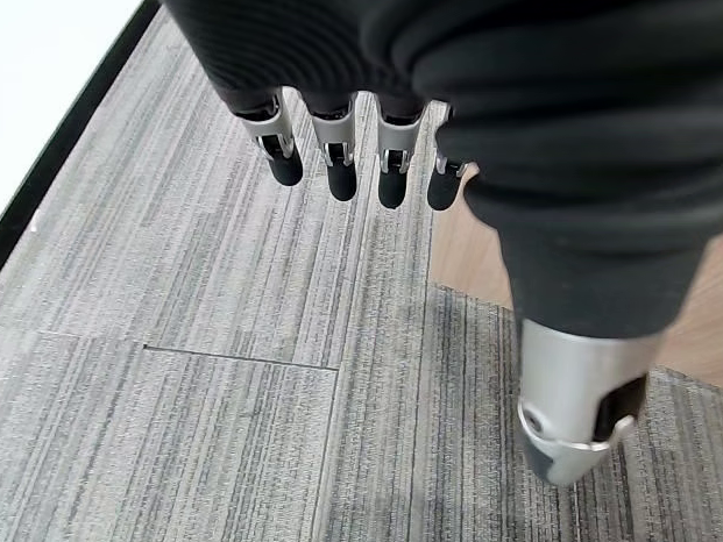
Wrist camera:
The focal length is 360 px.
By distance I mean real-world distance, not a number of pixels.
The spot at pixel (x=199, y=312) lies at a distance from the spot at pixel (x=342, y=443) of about 30.2 cm.
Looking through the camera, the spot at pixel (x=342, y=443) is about 46.3 cm away.
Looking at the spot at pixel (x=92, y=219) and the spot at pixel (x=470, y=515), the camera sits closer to the spot at pixel (x=470, y=515).
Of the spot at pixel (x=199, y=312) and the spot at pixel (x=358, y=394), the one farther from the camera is the spot at pixel (x=199, y=312).
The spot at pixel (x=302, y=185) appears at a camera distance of 67.2 cm.
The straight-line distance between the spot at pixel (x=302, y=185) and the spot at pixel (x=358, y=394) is 38.7 cm.
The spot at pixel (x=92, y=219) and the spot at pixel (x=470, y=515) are 78.3 cm apart.
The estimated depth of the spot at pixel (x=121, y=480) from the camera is 47.2 cm.
